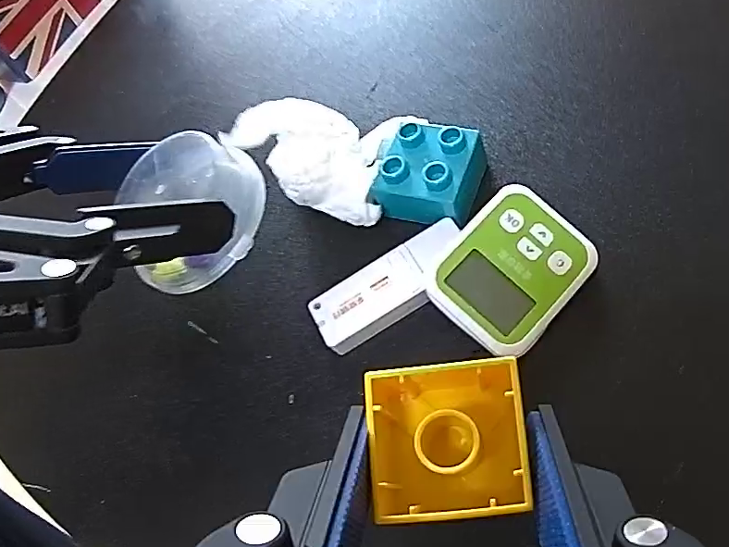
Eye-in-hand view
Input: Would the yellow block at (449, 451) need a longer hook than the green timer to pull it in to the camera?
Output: no
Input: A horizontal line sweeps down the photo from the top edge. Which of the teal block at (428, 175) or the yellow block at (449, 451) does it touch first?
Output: the teal block
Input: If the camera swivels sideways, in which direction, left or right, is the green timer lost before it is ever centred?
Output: left
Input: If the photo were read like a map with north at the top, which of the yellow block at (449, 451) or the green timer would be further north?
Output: the green timer
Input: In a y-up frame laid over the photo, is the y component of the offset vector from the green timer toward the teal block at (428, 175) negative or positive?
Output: positive
